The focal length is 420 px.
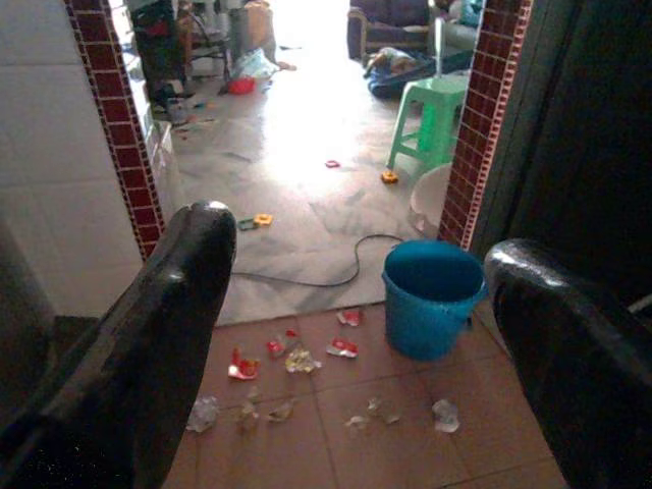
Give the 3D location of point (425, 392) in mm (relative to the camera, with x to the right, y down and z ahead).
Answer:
(235, 362, 1002)

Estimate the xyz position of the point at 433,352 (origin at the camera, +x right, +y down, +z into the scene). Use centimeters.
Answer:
(26.9, 28.1, 106.0)

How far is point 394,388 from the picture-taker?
1.01 metres

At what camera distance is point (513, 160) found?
44.17 inches

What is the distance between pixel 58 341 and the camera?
101.6 centimetres

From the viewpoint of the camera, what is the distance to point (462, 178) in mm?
1234

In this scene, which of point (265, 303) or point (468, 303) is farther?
point (265, 303)

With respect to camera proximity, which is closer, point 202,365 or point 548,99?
point 202,365

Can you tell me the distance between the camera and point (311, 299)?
1263 millimetres

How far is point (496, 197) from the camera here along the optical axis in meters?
1.18

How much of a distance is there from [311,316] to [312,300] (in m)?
0.07

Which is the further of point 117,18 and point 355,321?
point 355,321

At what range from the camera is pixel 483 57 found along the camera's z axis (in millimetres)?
1076

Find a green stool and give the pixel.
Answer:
(440, 115)

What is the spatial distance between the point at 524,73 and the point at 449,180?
1.265 ft

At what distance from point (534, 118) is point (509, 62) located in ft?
0.54

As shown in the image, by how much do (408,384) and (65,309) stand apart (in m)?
0.88

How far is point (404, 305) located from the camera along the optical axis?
0.98 meters

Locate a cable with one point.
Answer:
(326, 285)
